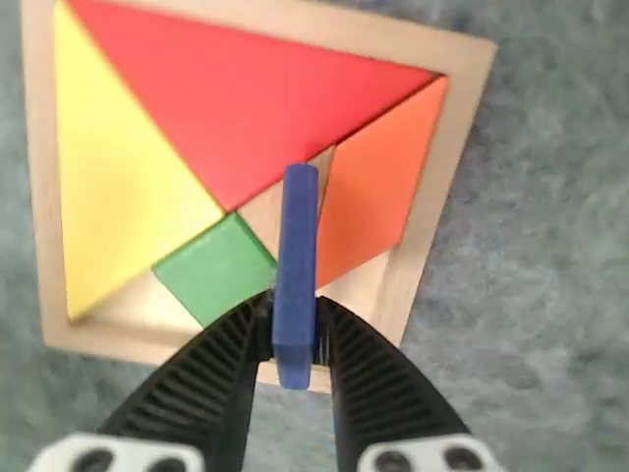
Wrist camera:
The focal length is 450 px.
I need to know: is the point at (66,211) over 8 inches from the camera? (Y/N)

N

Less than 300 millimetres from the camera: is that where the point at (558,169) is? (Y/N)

Y

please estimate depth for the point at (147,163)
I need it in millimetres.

130

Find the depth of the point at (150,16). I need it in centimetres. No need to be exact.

11

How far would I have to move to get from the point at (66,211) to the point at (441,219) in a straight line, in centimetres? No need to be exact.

12

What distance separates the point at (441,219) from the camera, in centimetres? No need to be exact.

14

